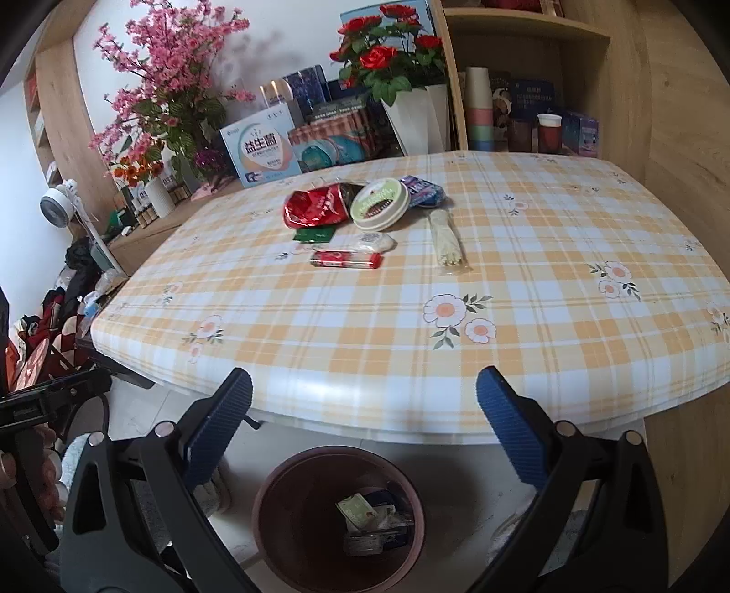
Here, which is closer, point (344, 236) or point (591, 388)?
point (591, 388)

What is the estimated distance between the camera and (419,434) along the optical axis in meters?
0.186

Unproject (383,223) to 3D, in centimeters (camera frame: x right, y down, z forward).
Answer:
(2.3, -8.8, 34.9)

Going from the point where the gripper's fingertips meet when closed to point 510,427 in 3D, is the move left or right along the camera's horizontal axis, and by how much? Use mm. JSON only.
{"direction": "right", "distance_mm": 48}

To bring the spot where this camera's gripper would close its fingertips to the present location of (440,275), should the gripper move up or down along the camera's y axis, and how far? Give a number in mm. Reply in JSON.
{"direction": "up", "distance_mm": 54}

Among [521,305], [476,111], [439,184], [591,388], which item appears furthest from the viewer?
[476,111]

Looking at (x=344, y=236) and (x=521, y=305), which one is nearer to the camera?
(x=521, y=305)

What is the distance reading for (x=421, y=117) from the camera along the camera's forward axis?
551mm

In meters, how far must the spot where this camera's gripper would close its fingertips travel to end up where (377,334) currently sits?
0.114

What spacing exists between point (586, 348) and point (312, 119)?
87.3 centimetres

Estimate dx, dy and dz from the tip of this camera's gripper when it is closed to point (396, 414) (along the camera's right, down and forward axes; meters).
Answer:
(0.022, 0.053, 0.064)

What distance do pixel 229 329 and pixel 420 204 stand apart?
289 millimetres

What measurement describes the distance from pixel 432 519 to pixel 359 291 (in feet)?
1.785

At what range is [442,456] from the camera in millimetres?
559

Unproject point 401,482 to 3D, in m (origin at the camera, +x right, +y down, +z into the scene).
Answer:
(0.050, 0.266, 0.327)

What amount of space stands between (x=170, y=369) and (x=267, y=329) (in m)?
0.150

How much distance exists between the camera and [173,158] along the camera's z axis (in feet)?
3.093

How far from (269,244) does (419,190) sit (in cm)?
24.3

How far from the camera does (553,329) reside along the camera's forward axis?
0.653ft

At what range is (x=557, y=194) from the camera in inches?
14.01

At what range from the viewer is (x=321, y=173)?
64.5 centimetres

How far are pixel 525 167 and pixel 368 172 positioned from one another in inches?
13.13

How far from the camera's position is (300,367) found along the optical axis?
23.3 cm

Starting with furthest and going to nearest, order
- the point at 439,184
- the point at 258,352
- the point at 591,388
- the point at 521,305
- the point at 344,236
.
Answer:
1. the point at 439,184
2. the point at 344,236
3. the point at 258,352
4. the point at 521,305
5. the point at 591,388

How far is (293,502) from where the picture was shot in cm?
39.5

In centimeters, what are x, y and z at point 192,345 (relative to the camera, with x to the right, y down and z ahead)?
(-20.5, 6.3, 28.5)
